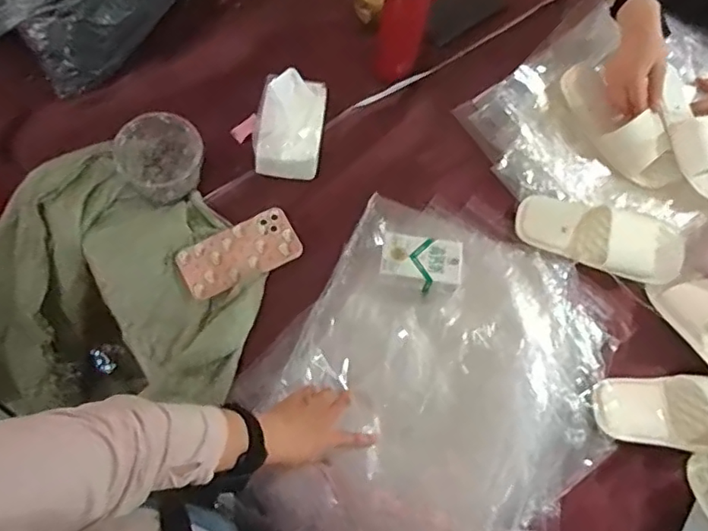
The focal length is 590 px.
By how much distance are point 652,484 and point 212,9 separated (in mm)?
918

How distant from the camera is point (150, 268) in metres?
0.776

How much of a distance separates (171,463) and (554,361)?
0.503m

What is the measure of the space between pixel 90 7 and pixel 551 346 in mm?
761

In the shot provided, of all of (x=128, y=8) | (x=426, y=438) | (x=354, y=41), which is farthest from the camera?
(x=354, y=41)

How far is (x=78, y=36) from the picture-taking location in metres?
0.799

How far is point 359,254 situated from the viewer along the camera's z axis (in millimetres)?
800

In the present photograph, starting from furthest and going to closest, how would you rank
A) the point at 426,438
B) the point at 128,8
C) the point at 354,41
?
the point at 354,41 → the point at 128,8 → the point at 426,438

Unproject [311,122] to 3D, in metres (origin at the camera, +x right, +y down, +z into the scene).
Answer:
(-0.059, -0.200, 0.819)

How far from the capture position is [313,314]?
76.8cm

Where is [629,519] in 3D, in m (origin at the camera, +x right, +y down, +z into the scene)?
(0.333, 0.307, 0.707)

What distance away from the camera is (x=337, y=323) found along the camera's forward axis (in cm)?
76.4

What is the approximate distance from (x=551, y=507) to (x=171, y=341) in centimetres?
51.2

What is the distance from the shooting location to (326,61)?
2.994 feet

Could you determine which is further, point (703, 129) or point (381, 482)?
point (703, 129)

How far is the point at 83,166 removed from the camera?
800mm

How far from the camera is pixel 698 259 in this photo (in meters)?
0.830

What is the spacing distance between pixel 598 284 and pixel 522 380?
192 mm

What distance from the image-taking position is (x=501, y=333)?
2.452ft

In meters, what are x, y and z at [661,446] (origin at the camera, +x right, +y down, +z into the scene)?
(0.388, 0.229, 0.739)

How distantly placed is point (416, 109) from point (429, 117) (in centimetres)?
2.3

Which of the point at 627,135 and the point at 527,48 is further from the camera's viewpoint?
the point at 527,48

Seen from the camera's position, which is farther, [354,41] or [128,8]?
[354,41]
